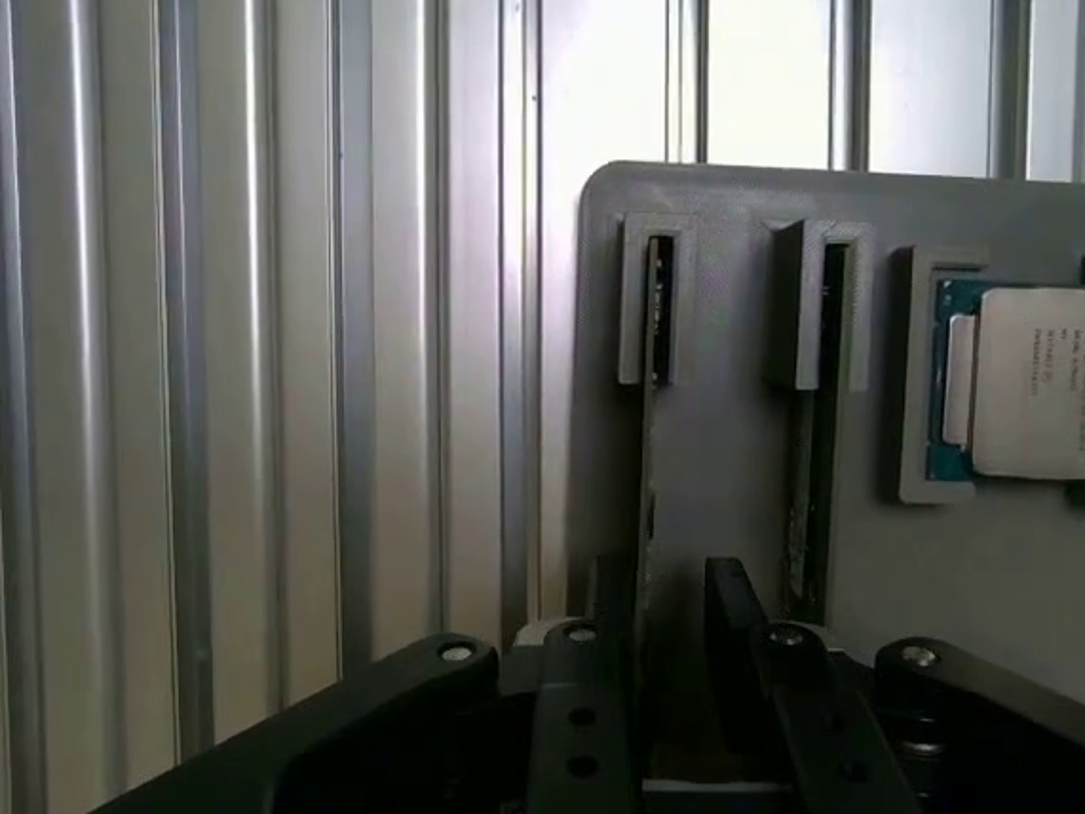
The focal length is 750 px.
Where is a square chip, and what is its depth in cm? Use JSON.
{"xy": [1046, 371], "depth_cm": 16.3}
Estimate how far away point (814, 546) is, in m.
0.159
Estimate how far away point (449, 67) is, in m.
0.179
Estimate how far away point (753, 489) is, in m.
0.176
